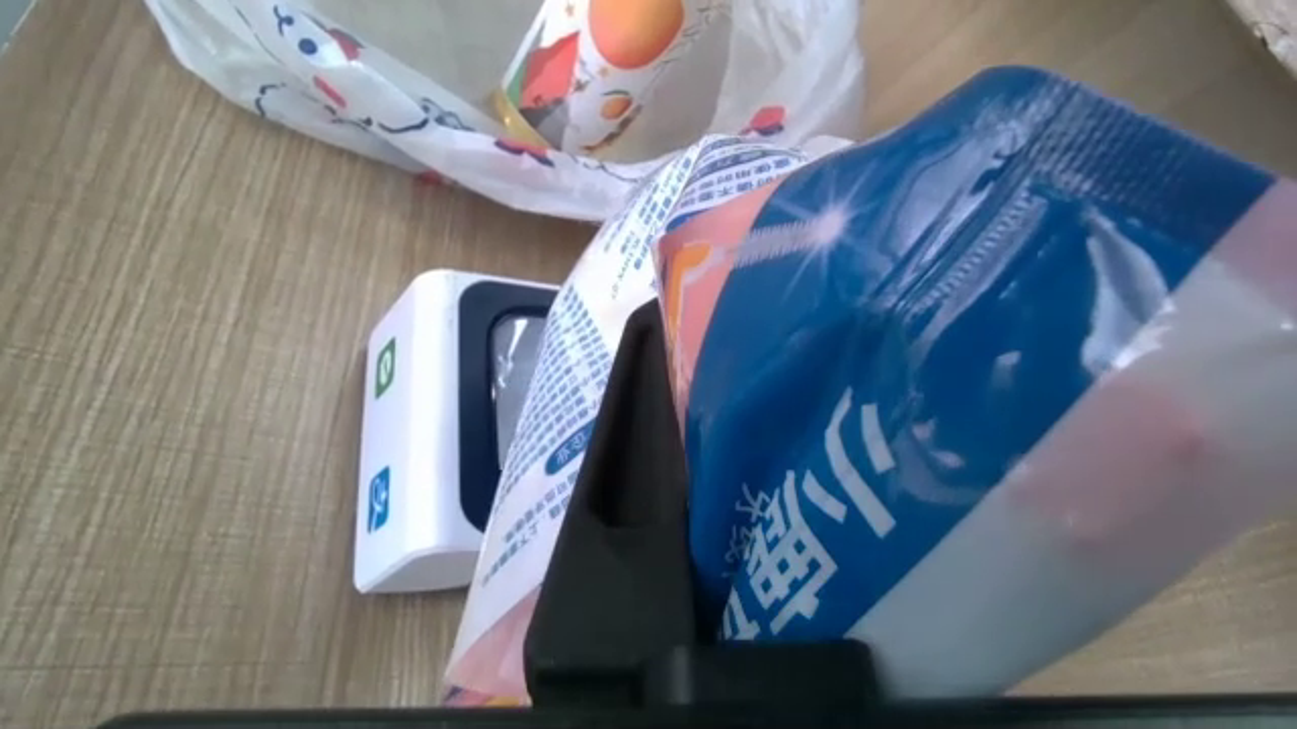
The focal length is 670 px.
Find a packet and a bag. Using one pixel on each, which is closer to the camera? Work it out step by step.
Packet: pixel (979, 312), depth ≈ 4.7 cm
Bag: pixel (781, 88), depth ≈ 32.6 cm
Comparison: 4.7 < 32.6
Answer: packet
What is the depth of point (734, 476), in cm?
6.4
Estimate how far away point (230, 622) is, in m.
0.19
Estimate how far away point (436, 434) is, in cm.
19.0
